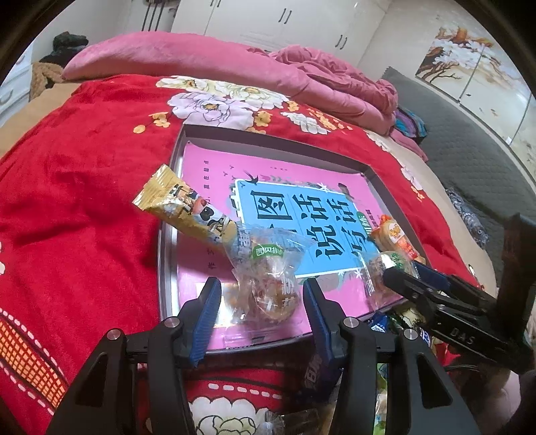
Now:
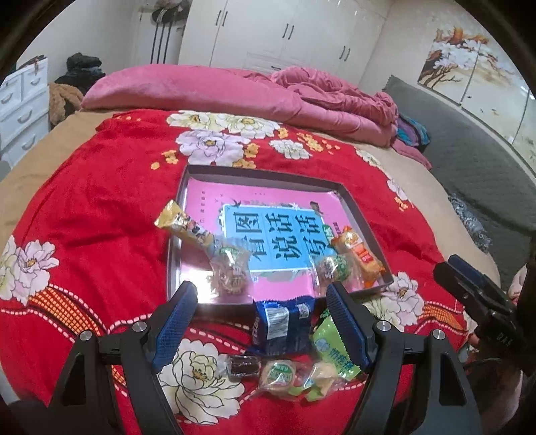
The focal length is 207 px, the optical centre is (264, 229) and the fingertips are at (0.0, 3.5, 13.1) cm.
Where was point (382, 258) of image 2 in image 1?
[424, 254]
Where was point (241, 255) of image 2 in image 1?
[289, 257]
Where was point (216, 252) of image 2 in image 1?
[243, 252]
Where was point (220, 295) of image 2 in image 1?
[255, 324]
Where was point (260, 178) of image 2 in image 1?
[279, 150]
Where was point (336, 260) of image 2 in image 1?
[393, 258]
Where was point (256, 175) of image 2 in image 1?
[274, 144]
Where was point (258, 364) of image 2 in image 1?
[318, 418]
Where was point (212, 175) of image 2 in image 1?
[217, 141]
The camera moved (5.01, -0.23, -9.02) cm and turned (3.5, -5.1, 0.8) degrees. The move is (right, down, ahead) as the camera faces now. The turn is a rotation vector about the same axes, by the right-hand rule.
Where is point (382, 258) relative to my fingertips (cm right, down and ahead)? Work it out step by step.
In image 1: (424, 254)
Lens distortion: too large to triangulate
Estimated depth: about 29.0 cm
Right of the camera: about 19.0 cm
Down from the camera: about 4.7 cm
Offset = (right, down, depth) - fingertips = (19.0, 4.7, 29.0) - (0.0, 3.5, 13.1) = (19.0, 1.2, 15.9) cm
Between the fingers? no
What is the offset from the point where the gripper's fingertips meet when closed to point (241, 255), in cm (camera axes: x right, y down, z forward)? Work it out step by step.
In image 1: (289, 257)
Lens distortion: small
Corrected for the turn = (289, 257) rotated by (-3.5, 5.1, -0.8) degrees = (309, 270)
Parallax in x = 309 - 241 = 68 px
Pixels from centre = 309 - 264 = 45 px
Depth = (focal length * move right - pixels from centre * move ahead) / parallax = (207 * 5.01 - 45 * (-9.02)) / 68 = (1037.07 - (-405.9)) / 68 = 1442.97 / 68 = 21.2 cm
Right of the camera = (x - centre x) * depth / focal length = (241 - 264) * 21.2 / 207 = -2.4 cm
Down from the camera = (y - centre y) * depth / focal length = (255 - 229) * 21.2 / 207 = 2.7 cm
Offset = (right, down, depth) - fingertips = (-2.4, 2.7, 21.2) - (0.0, 3.5, 13.1) = (-2.4, -0.8, 8.1) cm
Between the fingers? no
